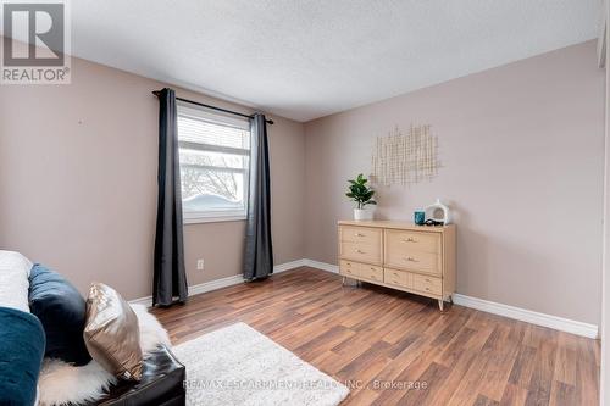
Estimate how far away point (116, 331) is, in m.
1.00
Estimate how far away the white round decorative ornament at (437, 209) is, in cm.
294.7
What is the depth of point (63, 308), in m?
0.98
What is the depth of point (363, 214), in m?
3.48
